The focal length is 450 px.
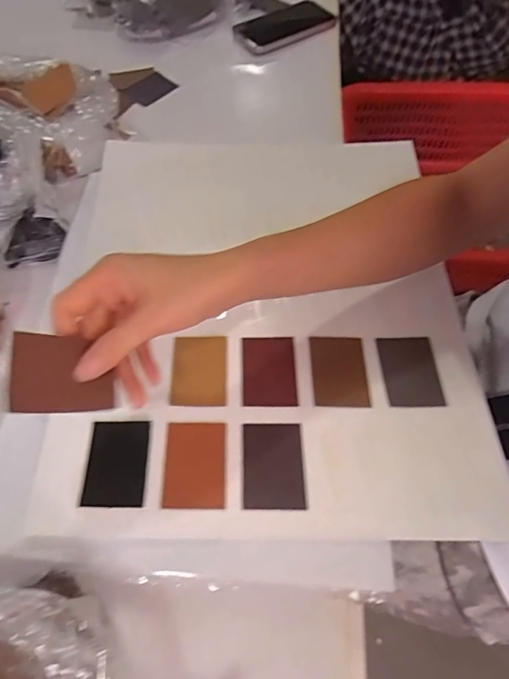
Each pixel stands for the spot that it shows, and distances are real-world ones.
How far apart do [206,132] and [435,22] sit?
48.7 cm

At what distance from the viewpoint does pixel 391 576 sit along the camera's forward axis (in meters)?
0.308

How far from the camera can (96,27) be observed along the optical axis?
740mm

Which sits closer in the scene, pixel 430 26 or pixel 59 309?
pixel 59 309

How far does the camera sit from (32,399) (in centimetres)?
26.0

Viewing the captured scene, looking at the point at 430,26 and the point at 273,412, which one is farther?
the point at 430,26

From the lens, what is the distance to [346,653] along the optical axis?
0.306m

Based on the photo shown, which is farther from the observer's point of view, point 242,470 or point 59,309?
point 242,470

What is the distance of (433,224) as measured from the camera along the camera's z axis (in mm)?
363

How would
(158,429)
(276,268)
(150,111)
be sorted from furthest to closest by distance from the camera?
(150,111), (158,429), (276,268)

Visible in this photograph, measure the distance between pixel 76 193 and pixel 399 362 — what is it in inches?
16.50

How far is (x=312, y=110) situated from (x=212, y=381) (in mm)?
651

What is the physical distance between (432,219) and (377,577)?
26.7cm

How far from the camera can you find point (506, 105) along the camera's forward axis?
0.783 metres

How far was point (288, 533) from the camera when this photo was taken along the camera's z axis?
0.317m

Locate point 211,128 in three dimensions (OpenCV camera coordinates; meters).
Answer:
(-0.069, -0.323, 0.704)

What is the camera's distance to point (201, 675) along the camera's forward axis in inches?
11.60

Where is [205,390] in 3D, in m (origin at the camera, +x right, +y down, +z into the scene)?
(-0.042, 0.044, 0.374)

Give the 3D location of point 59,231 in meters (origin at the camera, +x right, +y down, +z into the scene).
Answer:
(-0.211, -0.114, 0.475)

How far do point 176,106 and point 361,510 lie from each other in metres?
0.586

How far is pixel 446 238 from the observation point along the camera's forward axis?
369mm

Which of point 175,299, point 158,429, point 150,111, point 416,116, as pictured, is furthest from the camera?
point 416,116

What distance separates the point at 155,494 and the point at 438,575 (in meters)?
0.277
